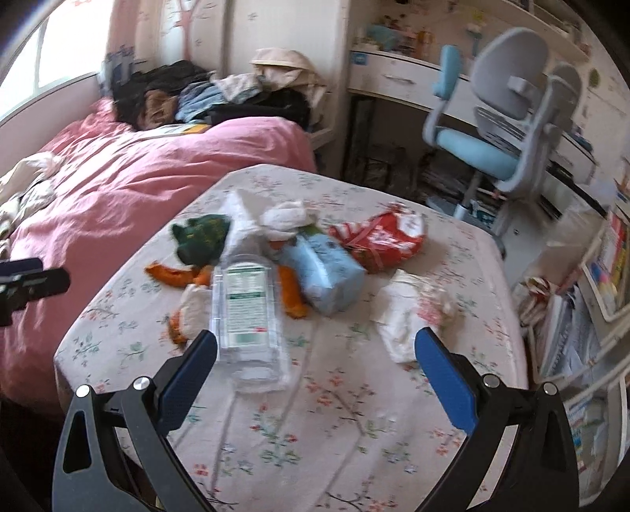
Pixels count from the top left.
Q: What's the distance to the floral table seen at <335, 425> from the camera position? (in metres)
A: around 0.152 metres
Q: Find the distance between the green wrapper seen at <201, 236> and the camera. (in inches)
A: around 8.9 inches
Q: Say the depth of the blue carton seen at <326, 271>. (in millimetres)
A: around 211 millimetres
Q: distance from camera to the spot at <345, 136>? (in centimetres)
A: around 105.8 centimetres
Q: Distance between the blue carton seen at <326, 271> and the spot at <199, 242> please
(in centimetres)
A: around 13.2 centimetres
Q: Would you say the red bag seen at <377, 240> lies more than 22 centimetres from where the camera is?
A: yes
